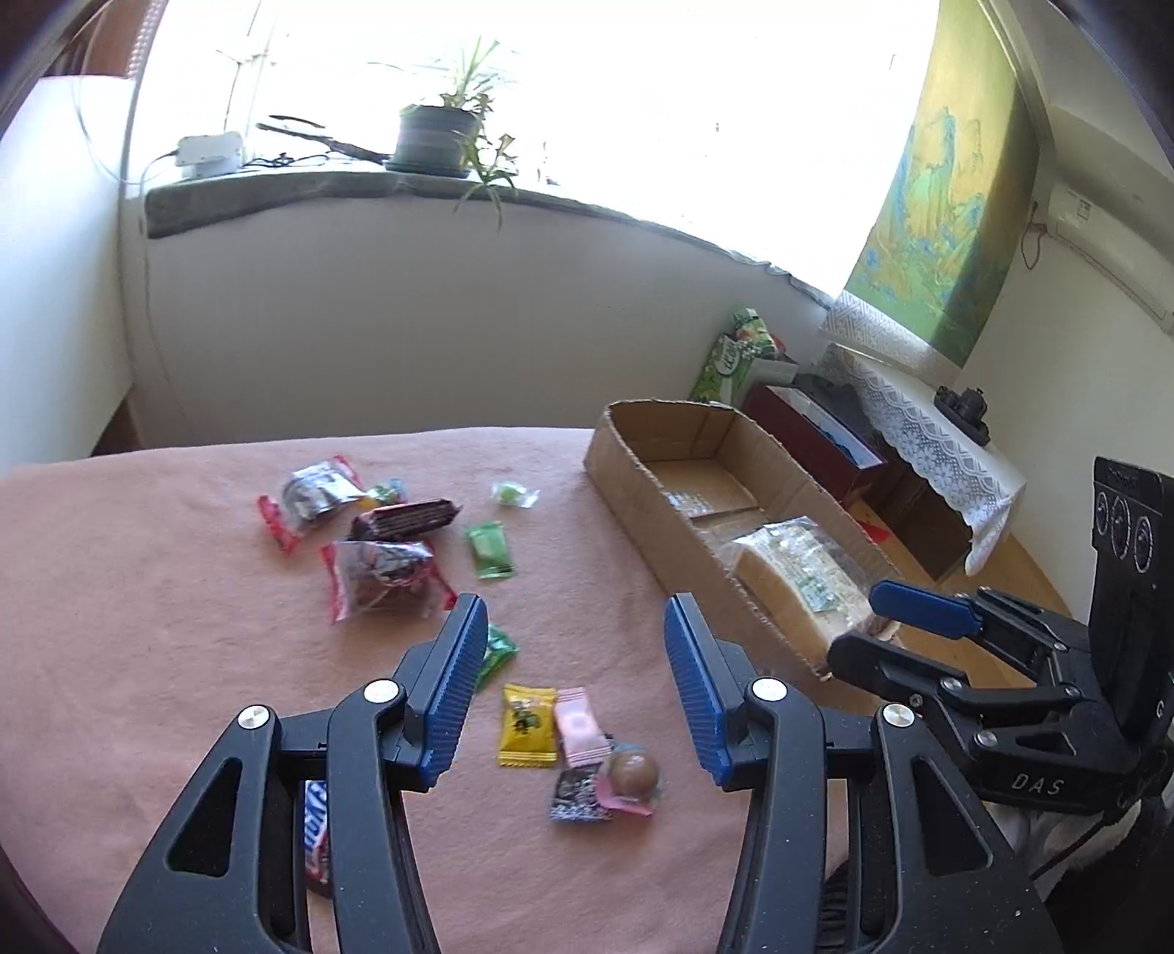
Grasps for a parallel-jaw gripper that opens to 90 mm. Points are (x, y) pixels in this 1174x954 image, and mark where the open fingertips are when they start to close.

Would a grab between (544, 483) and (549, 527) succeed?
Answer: No

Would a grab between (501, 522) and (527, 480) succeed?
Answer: Yes

